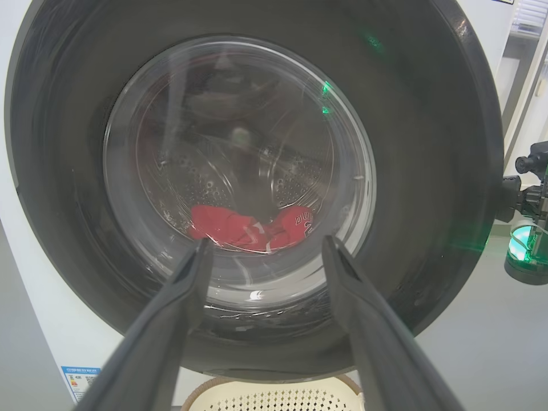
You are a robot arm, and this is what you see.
Operator: Which sits in front relative to the camera, the surface at column 501, row 353 or the surface at column 169, row 238?
[A] the surface at column 169, row 238
[B] the surface at column 501, row 353
Robot: [A] the surface at column 169, row 238
Operator: the depth at the surface at column 201, row 28?
[A] 173 mm
[B] 271 mm
Robot: [B] 271 mm
Operator: Tell me the distance from the viewpoint to the surface at column 461, row 343.
[A] 440 mm
[B] 737 mm
Robot: [B] 737 mm
Operator: Please estimate how far the surface at column 461, row 343 lies from the surface at column 19, row 214.
[A] 703 mm
[B] 2007 mm
[C] 998 mm
[D] 1415 mm
Robot: [C] 998 mm
Operator: Find the distance between the surface at column 19, row 214 and the camera.
[A] 201 mm
[B] 908 mm
[C] 332 mm
[D] 549 mm
Robot: [C] 332 mm
Operator: Is the surface at column 85, row 206 at less than 500 mm from the camera?
[A] No
[B] Yes
Robot: [B] Yes
Operator: Depth to the surface at column 1, row 31, please.
[A] 266 mm
[B] 579 mm
Robot: [A] 266 mm
